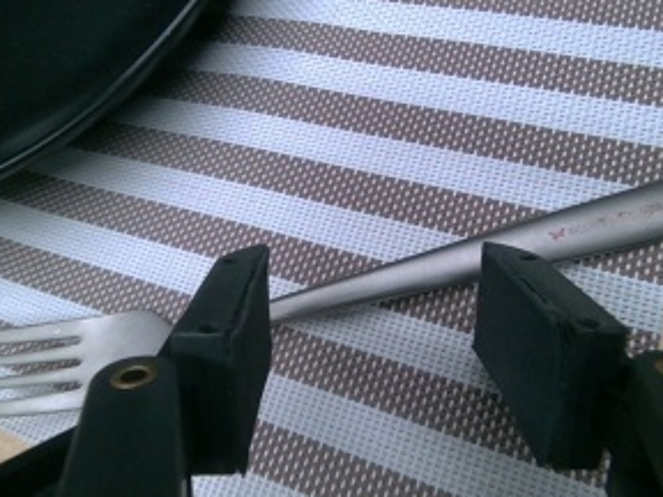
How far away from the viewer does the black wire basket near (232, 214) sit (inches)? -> Black wire basket not found.
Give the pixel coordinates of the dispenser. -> No dispenser in this image.
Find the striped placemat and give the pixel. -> (489, 111)
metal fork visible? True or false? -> True.
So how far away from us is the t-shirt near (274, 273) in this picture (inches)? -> No t-shirt in view.
